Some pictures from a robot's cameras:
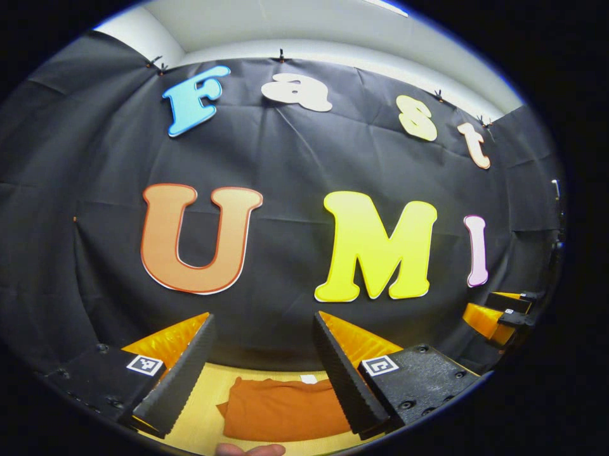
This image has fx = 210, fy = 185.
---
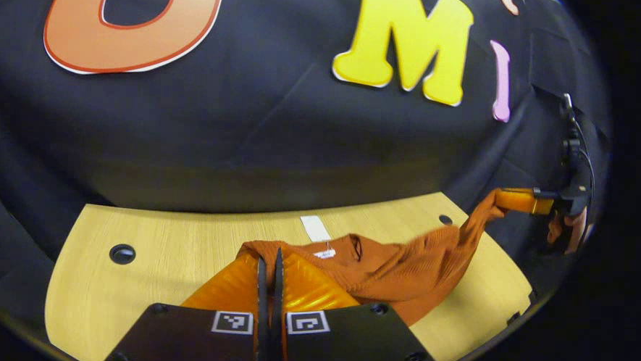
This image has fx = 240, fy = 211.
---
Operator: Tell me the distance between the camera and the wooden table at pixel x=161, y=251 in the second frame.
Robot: 31.1cm.
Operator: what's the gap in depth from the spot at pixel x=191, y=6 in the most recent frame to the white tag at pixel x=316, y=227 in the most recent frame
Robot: 31.0cm.
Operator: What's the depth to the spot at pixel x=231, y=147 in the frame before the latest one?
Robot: 44.4cm.
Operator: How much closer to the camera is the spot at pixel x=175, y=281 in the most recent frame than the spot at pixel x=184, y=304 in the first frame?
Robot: 10.5cm.
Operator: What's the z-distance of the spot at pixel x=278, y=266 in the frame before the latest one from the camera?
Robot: 41.8cm.
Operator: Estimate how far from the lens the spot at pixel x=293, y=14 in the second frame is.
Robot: 22.7cm.
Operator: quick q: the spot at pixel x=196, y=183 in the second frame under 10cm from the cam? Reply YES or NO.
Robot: NO.
